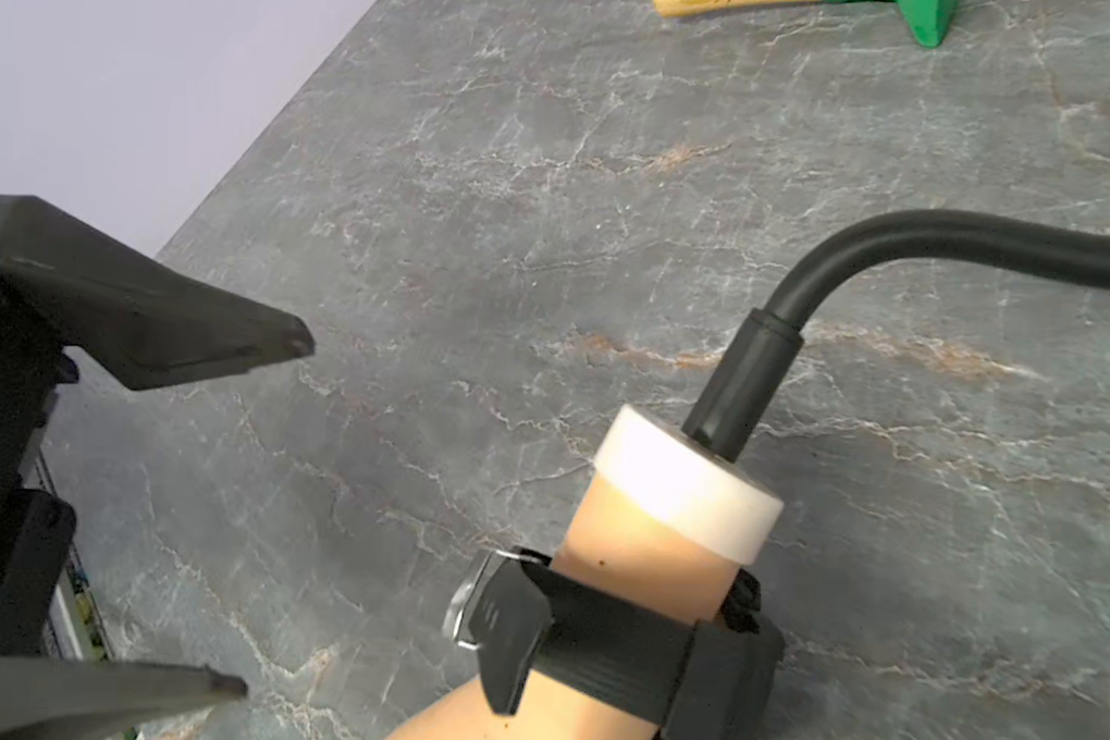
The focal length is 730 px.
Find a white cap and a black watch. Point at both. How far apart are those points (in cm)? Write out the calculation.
White cap: at (661, 470), depth ≈ 17.4 cm
Black watch: at (682, 675), depth ≈ 17.0 cm
Difference across the image ≈ 4.4 cm
Depth difference = 17.4 − 17.0 = 0.4 cm
Straight-line distance = √(difference across the image² + depth difference²) = √(4.4² + 0.4²) = 4.4 cm
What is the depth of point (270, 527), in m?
0.353
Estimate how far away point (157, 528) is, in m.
0.398
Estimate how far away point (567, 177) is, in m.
0.376
